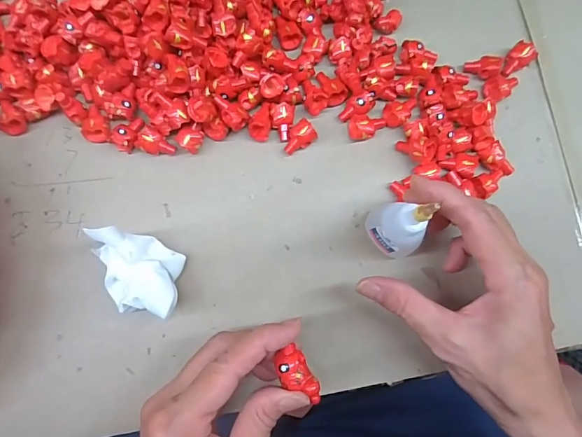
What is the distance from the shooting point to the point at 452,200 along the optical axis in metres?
0.22

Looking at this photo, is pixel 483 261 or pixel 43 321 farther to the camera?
pixel 43 321

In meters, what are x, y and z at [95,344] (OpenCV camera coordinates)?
(-0.125, 0.080, 0.264)

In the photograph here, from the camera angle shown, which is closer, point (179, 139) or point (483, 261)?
point (483, 261)

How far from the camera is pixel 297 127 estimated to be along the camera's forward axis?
28.5 cm

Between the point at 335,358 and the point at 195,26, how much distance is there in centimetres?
23.7

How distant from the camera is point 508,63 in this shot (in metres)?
0.30

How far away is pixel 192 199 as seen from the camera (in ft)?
0.93

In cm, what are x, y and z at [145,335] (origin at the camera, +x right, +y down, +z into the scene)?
(-9.3, 7.5, 26.5)

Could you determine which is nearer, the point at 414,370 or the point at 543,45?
the point at 414,370

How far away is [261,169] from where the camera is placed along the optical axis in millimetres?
288

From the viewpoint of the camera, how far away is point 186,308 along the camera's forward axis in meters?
0.27

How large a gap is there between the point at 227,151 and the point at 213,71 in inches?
2.13

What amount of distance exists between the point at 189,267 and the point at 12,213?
0.12 metres

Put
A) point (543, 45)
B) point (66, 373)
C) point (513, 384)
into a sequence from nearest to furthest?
point (513, 384)
point (66, 373)
point (543, 45)

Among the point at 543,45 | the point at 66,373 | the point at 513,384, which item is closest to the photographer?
the point at 513,384

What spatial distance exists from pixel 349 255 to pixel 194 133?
0.440ft

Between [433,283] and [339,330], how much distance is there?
72 millimetres

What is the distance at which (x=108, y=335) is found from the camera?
26.4cm

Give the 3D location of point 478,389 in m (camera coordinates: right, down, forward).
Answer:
(0.099, 0.090, 0.218)

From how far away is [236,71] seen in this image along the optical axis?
11.29 inches

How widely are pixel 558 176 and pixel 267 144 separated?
0.685 ft

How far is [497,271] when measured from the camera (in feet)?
0.69
